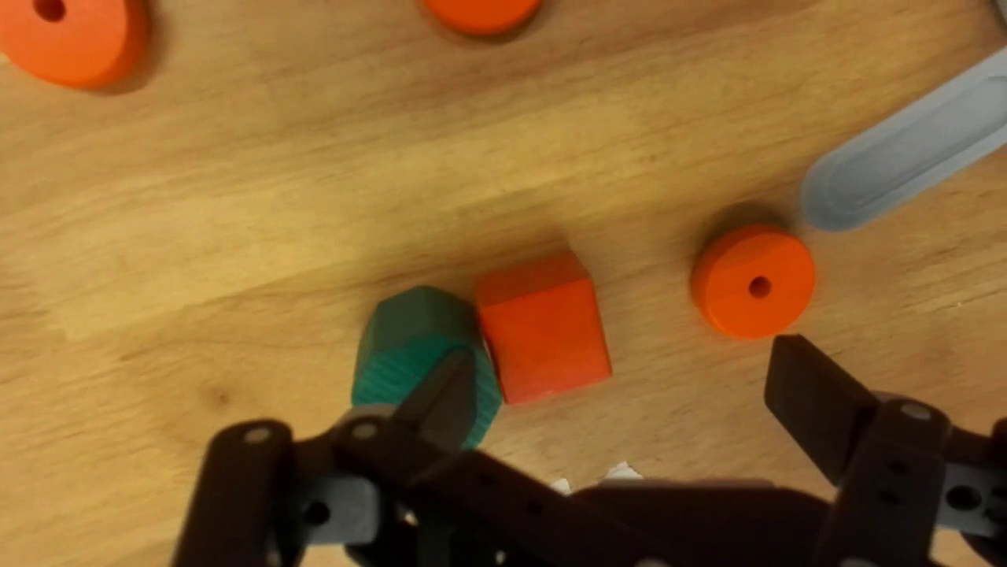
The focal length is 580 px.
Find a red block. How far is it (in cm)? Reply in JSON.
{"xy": [551, 338], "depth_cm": 15.7}
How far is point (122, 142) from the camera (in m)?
0.160
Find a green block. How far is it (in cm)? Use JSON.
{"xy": [421, 324], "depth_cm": 15.4}
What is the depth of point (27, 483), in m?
0.191
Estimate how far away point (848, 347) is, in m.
0.201
